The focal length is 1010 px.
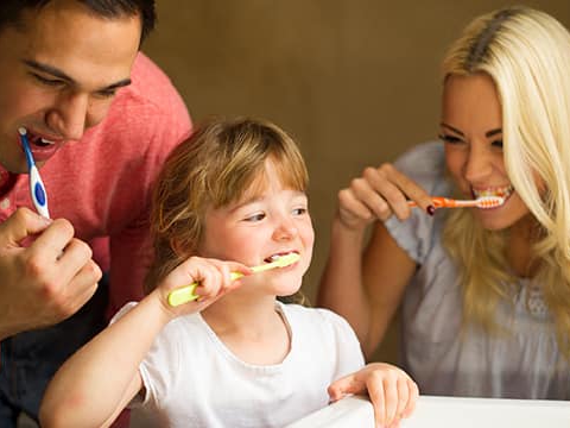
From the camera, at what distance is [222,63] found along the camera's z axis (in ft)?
7.81

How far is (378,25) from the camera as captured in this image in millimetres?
2266

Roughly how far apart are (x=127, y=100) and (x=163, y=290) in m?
0.43

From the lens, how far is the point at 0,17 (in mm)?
1225

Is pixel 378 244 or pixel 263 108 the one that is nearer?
pixel 378 244

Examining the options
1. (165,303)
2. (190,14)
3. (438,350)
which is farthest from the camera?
(190,14)

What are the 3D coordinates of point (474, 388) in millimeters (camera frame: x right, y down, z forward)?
(326, 300, 1745)

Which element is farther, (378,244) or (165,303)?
(378,244)

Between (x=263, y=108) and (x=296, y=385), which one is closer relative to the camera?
(x=296, y=385)

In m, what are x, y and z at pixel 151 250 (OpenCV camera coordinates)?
(-0.21, 0.06, 1.57)

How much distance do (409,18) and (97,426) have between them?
1.38 metres

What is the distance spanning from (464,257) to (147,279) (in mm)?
572

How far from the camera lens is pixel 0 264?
1.15 meters

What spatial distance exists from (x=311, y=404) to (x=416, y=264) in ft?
1.69

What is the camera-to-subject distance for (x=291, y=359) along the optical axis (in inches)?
53.2

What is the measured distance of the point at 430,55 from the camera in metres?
2.25

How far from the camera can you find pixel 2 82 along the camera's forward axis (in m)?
1.24

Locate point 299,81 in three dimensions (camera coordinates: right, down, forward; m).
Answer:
(0.03, -0.30, 2.33)

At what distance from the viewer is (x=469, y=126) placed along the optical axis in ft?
5.05

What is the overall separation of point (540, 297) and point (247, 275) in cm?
64

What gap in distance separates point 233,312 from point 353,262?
0.42 m

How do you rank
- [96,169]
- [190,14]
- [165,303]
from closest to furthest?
[165,303] → [96,169] → [190,14]

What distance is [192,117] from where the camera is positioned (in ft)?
7.91
